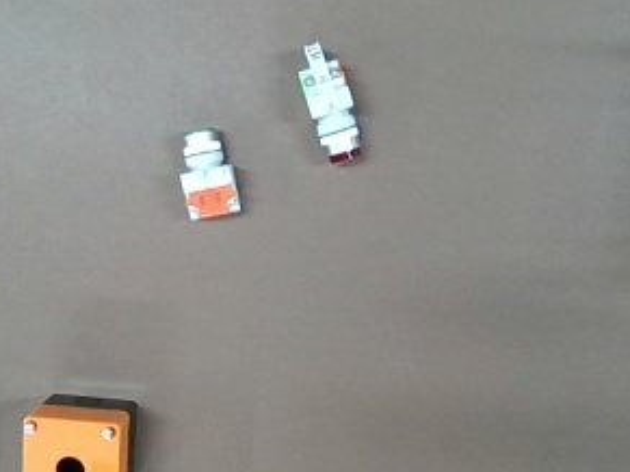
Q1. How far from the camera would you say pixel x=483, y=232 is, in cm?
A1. 64.1

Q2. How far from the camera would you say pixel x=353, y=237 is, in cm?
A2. 64.0

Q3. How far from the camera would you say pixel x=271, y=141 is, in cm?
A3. 63.3

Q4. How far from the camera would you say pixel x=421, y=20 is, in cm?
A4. 62.7

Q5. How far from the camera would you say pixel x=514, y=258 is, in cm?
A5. 64.3

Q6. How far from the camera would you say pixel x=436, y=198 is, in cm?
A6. 63.8

